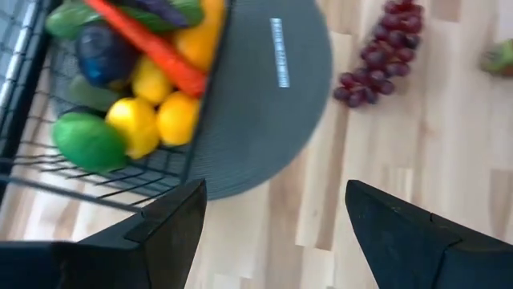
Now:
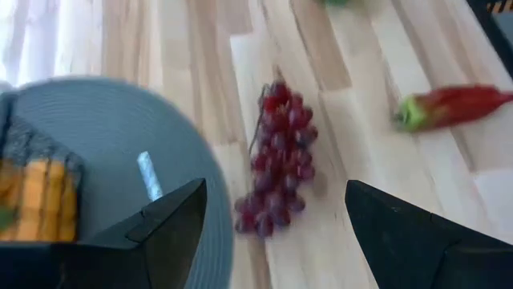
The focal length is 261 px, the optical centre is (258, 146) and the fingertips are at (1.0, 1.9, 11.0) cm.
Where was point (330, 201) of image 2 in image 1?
[406, 102]
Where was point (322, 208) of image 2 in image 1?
[399, 104]
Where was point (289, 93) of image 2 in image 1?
[413, 4]
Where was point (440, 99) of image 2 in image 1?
out of view
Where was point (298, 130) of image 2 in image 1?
[412, 34]
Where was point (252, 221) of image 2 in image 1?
[349, 90]
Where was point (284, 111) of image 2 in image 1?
[404, 17]
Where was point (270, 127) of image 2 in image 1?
[390, 25]
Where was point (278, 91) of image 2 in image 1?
[405, 0]
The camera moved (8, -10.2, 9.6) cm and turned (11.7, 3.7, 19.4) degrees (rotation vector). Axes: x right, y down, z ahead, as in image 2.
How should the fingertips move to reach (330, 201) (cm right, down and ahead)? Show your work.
Match in image 1: (406, 102)
Lens distortion: small
With the camera's turn undone = (406, 102) rotated by (-11.7, -3.7, -19.4) degrees = (368, 114)
Parallax in y = 114 - 201 = -87 px
Pixels from centre = 114 - 146 = -32 px
Depth = (focal length · move down - pixels from centre · move ahead) / parallax = (261 · (-10.2) - (-32) · 9.6) / (-87) = (-2662.2 - (-307.2)) / (-87) = -2355 / (-87) = 27.1 cm
Right of the camera = (x - centre x) · depth / focal length = (330 - 258) · 27.1 / 261 = 7.5 cm
Down from the camera = (y - centre y) · depth / focal length = (201 - 146) · 27.1 / 261 = 5.7 cm
Offset = (right, down, depth) - fingertips = (7.5, 5.7, 27.1) - (1.0, 1.9, 11.0) = (6.5, 3.8, 16.1) cm
Between the fingers? no
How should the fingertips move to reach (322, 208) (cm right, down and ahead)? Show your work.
Match in image 1: (399, 104)
Lens distortion: small
With the camera's turn undone = (399, 104) rotated by (-11.7, -3.7, -19.4) degrees = (363, 118)
Parallax in y = 118 - 208 = -90 px
Pixels from centre = 118 - 146 = -28 px
Depth = (focal length · move down - pixels from centre · move ahead) / parallax = (261 · (-10.2) - (-28) · 9.6) / (-90) = (-2662.2 - (-268.8)) / (-90) = -2393.4 / (-90) = 26.6 cm
Right of the camera = (x - centre x) · depth / focal length = (322 - 258) · 26.6 / 261 = 6.5 cm
Down from the camera = (y - centre y) · depth / focal length = (208 - 146) · 26.6 / 261 = 6.3 cm
Offset = (right, down, depth) - fingertips = (6.5, 6.3, 26.6) - (1.0, 1.9, 11.0) = (5.5, 4.4, 15.6) cm
Between the fingers? no
